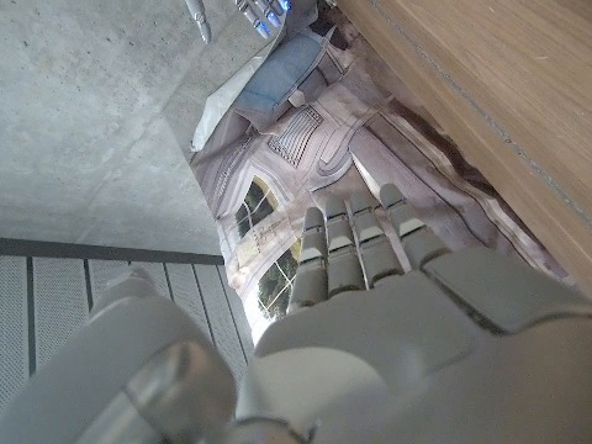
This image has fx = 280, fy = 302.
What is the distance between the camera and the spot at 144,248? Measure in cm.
169.7 cm

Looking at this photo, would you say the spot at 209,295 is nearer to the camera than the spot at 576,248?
no

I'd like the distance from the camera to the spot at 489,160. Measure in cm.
51.0 cm

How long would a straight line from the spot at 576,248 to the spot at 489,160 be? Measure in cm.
20.1 cm

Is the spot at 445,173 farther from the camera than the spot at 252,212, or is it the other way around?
the spot at 252,212

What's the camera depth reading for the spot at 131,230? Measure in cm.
154.1 cm

